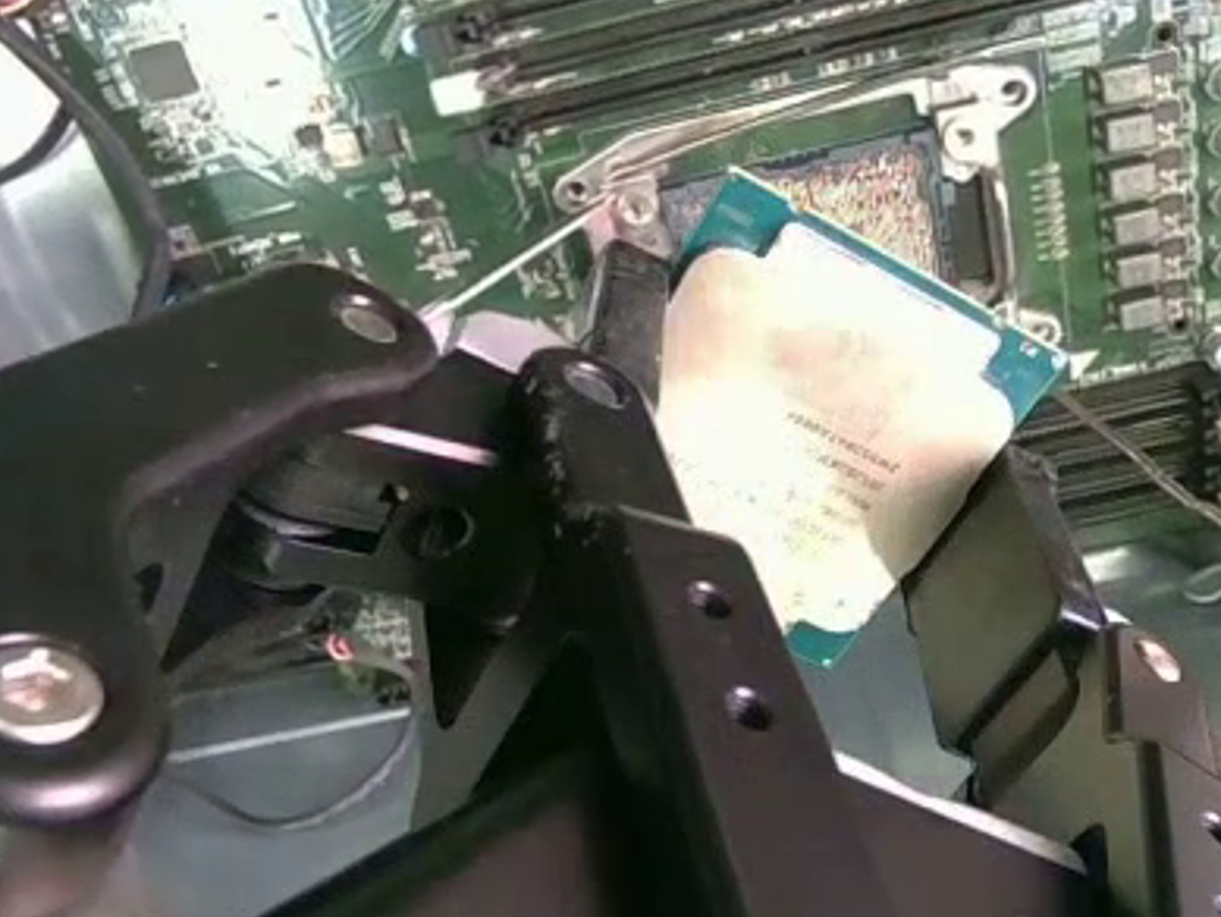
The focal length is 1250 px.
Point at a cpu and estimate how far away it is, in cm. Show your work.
Pixel: (833, 438)
Edges: (674, 298), (949, 516)
Span in pixels = √((949 - 674)² + (516 - 298)²) = 351 px
Real span ≈ 4.2 cm
Distance = focal length × real span / span in pixels = 1250 × 4.2 / 351 = 15.0 cm
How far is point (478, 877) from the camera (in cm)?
6.8
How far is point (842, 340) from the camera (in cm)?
13.8
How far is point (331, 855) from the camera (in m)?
0.29
